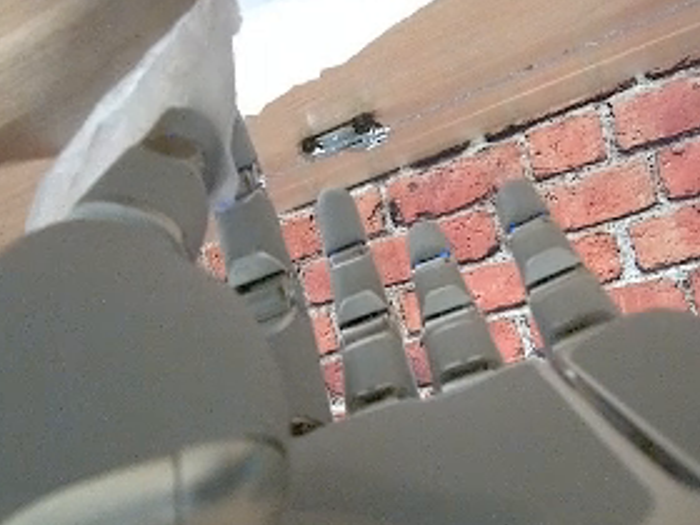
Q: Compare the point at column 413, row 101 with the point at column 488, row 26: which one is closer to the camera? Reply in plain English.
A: Closer: the point at column 488, row 26
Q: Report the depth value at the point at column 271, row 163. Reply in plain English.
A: Depth: 48.5 centimetres.
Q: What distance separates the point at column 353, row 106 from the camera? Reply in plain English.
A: Estimated at 39.4 centimetres.
